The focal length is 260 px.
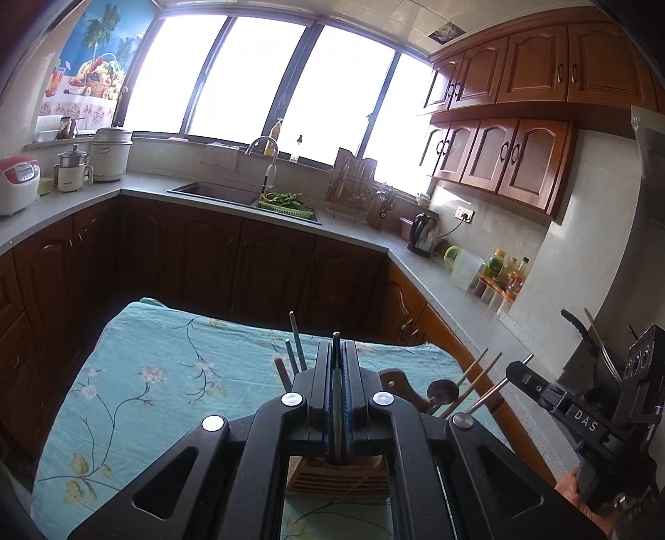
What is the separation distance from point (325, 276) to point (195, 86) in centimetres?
168.8

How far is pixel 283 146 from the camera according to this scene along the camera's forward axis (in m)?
1.553

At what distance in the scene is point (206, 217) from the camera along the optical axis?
1008 mm

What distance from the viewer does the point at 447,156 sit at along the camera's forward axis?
153.1 centimetres

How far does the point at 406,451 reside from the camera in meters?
0.053

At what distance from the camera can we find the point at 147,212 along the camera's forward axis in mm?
963

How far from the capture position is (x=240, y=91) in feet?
4.563

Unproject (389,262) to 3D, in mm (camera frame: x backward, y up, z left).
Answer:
(-1146, 74, -248)

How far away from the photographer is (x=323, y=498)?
0.693 feet

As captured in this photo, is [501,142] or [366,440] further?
[501,142]

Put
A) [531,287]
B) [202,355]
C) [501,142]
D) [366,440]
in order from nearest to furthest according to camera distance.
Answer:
[366,440] → [202,355] → [531,287] → [501,142]

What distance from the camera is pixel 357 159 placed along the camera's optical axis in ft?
4.946

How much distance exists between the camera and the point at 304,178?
1503 millimetres

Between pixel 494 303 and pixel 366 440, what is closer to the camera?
pixel 366 440

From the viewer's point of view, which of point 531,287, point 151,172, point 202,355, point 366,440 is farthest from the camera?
point 151,172

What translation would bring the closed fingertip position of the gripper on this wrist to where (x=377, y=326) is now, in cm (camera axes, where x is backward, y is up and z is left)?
(-103.2, -18.0, -19.9)

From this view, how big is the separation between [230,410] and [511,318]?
1016mm

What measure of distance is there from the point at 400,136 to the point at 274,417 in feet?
6.118

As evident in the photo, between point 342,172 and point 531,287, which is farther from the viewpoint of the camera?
point 342,172

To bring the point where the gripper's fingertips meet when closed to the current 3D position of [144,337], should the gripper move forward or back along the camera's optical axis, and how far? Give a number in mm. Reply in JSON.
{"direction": "forward", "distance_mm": 192}

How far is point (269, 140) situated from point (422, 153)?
1.030 metres

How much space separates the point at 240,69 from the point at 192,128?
54.8 cm

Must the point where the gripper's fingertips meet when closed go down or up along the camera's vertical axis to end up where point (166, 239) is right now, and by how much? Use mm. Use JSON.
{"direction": "up", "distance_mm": 216}

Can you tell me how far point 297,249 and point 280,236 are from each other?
3.56 inches

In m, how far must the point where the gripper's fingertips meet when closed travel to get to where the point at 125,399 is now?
0.292

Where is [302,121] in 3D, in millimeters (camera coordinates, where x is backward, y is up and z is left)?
(-1492, 1034, 204)

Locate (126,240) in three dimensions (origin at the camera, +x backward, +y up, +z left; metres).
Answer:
(-0.995, 0.190, 1.025)
